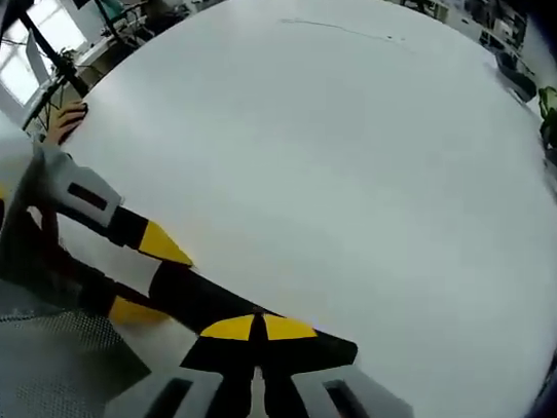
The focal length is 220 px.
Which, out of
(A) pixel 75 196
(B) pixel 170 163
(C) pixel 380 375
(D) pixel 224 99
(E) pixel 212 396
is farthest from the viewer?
(D) pixel 224 99

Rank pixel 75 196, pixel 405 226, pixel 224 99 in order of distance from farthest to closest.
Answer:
pixel 224 99, pixel 405 226, pixel 75 196

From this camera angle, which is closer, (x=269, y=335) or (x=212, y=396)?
(x=212, y=396)

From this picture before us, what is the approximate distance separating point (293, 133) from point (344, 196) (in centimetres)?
8.0

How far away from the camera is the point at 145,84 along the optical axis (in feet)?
0.989

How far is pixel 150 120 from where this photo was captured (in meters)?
0.244

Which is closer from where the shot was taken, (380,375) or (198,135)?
(380,375)

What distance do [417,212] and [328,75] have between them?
7.70 inches

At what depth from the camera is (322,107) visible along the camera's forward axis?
210mm

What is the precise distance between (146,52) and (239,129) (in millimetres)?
525

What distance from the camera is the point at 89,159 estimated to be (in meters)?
0.238

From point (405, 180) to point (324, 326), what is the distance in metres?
0.136

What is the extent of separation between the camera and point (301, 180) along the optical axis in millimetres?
177

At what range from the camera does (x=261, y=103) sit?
8.78 inches

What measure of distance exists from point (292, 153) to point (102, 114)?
0.400 m

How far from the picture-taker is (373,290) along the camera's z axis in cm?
13.6

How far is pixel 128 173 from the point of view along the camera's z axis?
20.8 cm

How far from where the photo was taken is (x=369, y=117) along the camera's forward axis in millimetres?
199

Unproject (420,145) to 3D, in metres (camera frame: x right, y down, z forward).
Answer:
(0.145, -0.065, 0.179)

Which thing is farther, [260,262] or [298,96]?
[298,96]

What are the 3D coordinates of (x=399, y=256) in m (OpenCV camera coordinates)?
(0.092, 0.034, 0.143)

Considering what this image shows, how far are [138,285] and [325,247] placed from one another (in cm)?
15.8

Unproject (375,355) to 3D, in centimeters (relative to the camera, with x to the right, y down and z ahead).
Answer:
(7.2, 10.2, 11.6)
